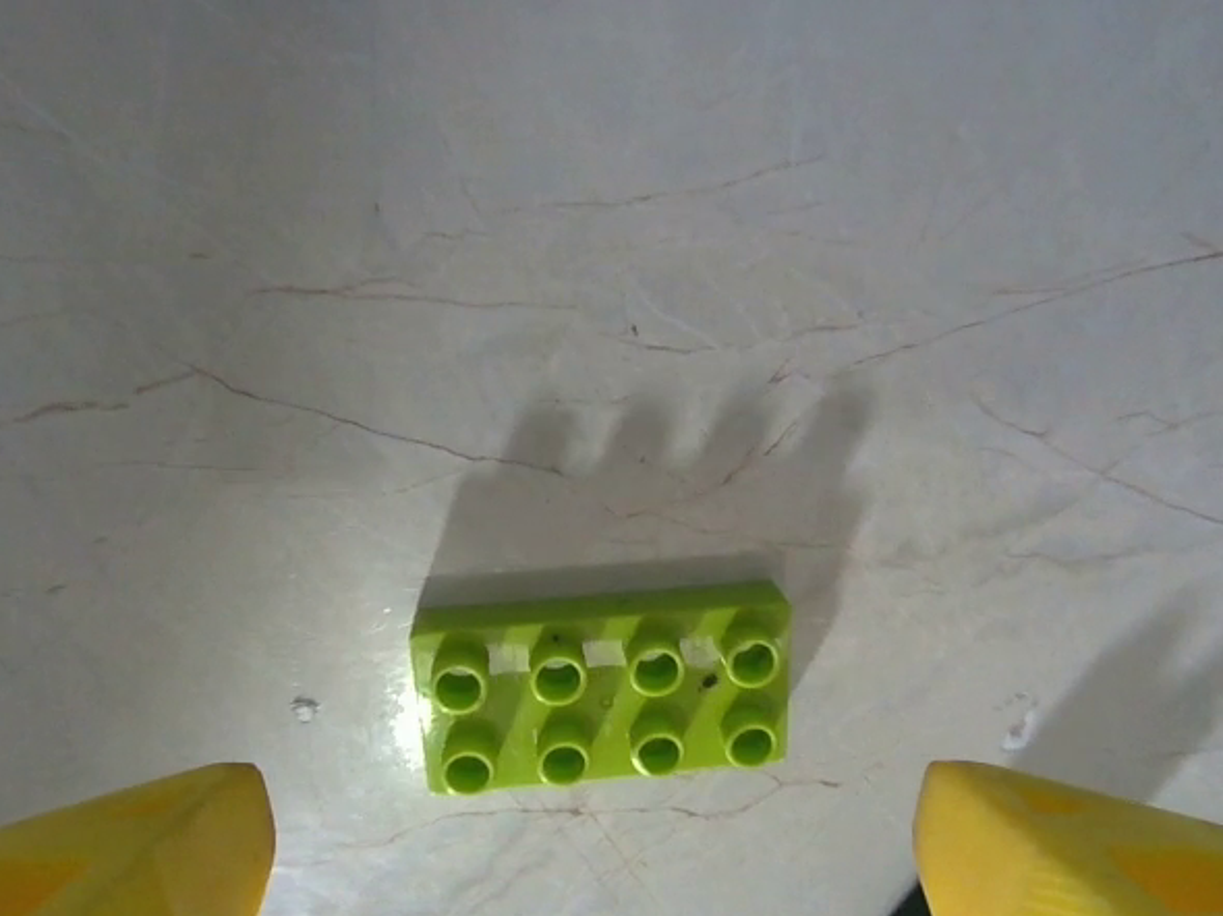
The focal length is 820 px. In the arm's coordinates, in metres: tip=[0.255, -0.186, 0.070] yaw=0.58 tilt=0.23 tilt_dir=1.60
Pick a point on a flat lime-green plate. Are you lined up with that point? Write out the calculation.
Flat lime-green plate: pixel (602, 687)
Where the gripper would land: (559, 653)
Error right in the picture ≈ 0.007 m
Error up in the picture ≈ -0.007 m
Picture right, in the arm's axes = (cos(yaw), sin(yaw)) = (cos(0.58), sin(0.58)) = (0.836, 0.548)
Picture up, in the arm's axes = (-sin(yaw), cos(yaw)) = (-0.548, 0.836)
Move = error right × picture right + error up × picture up = 0.007 × (0.836, 0.548) + (-0.007) × (-0.548, 0.836) = (0.010, -0.002) m
Goal = tip + move = (0.255, -0.186) + (0.010, -0.002) = (0.265, -0.188) m
Distance to move = √(0.010² + (-0.002)²) = 0.010 m
Lined up (within 0.02 m)? 0.010 < 0.02, so yes
